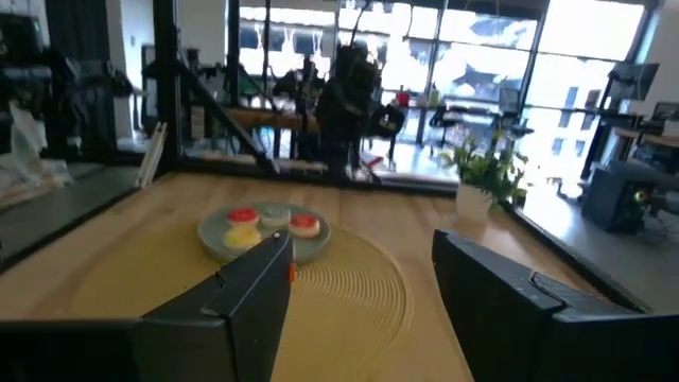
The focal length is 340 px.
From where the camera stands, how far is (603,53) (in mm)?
3931

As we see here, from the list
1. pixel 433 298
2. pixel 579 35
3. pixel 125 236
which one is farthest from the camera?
pixel 579 35

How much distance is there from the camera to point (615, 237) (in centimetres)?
292.3

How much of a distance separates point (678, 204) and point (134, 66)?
5.191 metres

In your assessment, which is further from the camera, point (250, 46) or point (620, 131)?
point (250, 46)

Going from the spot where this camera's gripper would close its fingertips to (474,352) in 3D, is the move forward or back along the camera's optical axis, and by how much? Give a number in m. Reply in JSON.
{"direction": "back", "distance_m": 0.026}

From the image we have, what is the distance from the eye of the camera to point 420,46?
448.6cm

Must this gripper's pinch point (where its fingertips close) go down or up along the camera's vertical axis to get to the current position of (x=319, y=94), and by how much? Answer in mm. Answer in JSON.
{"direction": "up", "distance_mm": 175}

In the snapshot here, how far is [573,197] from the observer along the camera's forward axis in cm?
377.5

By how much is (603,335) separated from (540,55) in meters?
4.993

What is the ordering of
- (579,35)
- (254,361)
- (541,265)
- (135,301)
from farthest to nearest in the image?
1. (579,35)
2. (541,265)
3. (135,301)
4. (254,361)

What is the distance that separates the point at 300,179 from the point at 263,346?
2.272ft

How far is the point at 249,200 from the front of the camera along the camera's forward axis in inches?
25.28

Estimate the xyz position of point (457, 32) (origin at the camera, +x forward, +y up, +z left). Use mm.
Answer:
(4319, 1978, -1503)

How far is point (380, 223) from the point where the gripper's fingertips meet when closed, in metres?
0.501

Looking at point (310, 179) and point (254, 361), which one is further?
point (310, 179)

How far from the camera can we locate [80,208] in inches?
20.86

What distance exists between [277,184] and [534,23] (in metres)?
4.555

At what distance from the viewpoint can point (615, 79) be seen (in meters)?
3.502

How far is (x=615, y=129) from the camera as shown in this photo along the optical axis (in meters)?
3.317

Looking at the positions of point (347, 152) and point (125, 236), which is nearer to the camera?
point (125, 236)

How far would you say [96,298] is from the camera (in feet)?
1.128

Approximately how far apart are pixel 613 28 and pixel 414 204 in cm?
466.6

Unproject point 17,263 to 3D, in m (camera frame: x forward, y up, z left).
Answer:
(0.386, -0.084, 0.362)

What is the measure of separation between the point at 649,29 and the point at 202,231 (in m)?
4.938

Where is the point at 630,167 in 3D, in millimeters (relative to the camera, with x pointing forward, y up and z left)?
(3073, 202, -2632)

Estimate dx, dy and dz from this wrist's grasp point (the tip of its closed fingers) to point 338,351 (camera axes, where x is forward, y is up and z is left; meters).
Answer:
(0.204, -0.129, 0.010)
